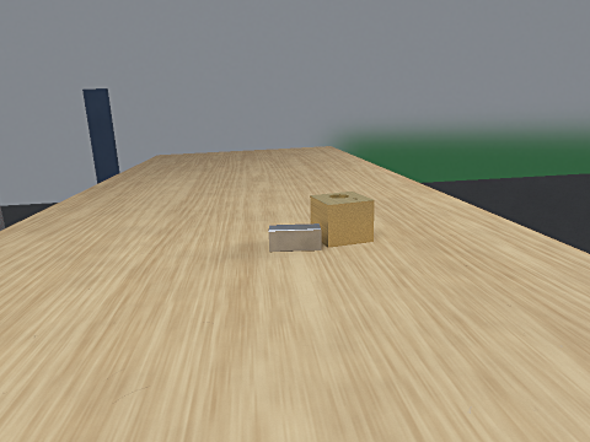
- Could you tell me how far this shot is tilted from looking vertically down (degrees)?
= 75
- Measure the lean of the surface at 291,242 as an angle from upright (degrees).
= 0
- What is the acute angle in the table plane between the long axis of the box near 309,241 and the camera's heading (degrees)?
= 89
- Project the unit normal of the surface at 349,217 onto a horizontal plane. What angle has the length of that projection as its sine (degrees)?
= 90
